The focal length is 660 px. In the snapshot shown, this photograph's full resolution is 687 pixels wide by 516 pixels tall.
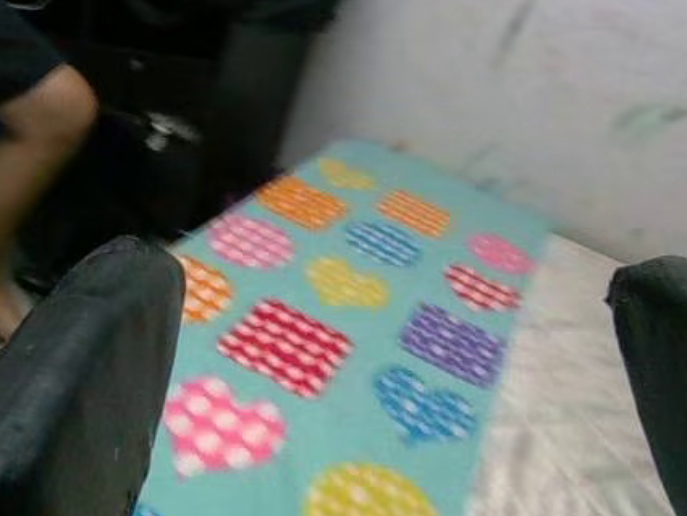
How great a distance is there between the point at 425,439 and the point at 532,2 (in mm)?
876

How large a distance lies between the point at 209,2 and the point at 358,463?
730 millimetres

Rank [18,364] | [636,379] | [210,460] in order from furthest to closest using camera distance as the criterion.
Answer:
[210,460], [636,379], [18,364]

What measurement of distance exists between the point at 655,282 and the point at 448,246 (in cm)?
100.6

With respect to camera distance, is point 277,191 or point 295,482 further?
point 277,191

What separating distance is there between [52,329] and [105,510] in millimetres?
22

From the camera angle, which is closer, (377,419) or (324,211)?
(377,419)

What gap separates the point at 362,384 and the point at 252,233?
11.90 inches

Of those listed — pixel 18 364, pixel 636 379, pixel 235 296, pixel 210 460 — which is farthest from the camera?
pixel 235 296

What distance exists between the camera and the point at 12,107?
91.2 centimetres

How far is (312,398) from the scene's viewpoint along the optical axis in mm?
690

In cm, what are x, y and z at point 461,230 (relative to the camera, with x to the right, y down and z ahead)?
(20.8, -4.9, 115.4)

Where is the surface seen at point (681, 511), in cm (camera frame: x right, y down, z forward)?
(4.4, 3.3, 8.5)

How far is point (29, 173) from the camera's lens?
976mm

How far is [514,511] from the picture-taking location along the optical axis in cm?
64.3

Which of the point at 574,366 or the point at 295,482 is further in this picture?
the point at 574,366

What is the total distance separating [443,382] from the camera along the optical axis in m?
0.78

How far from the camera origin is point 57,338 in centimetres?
6.6

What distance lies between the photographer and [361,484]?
611 mm

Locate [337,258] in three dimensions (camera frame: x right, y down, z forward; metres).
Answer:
(-0.009, -0.001, 0.949)

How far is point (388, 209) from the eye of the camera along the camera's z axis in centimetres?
113.6

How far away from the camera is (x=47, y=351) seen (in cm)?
6.4

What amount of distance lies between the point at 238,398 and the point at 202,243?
0.28 metres
